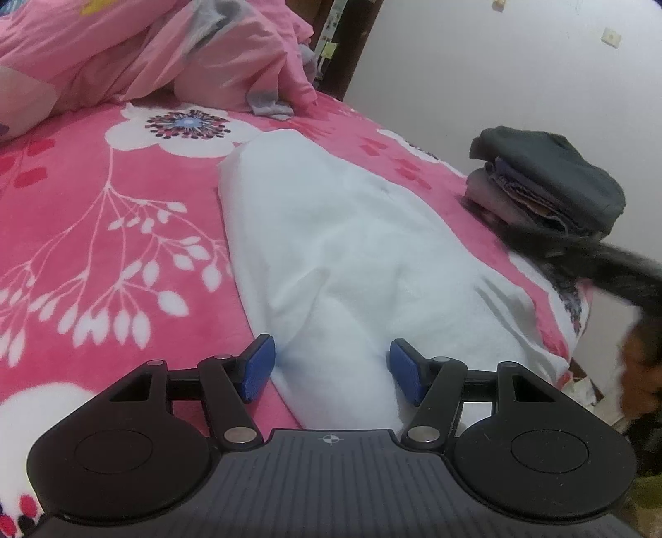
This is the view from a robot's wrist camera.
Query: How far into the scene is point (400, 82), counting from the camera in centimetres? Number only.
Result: 150.7
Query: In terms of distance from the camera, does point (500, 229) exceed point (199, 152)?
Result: yes
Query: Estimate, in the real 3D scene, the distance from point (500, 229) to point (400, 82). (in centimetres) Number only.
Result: 150.3
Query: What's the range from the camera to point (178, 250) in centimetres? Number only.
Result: 18.5
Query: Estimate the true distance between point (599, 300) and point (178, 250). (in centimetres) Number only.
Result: 144.1
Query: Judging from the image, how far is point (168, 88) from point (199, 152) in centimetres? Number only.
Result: 25.2
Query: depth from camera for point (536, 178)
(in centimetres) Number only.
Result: 33.5
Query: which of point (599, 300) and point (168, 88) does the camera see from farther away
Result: point (599, 300)
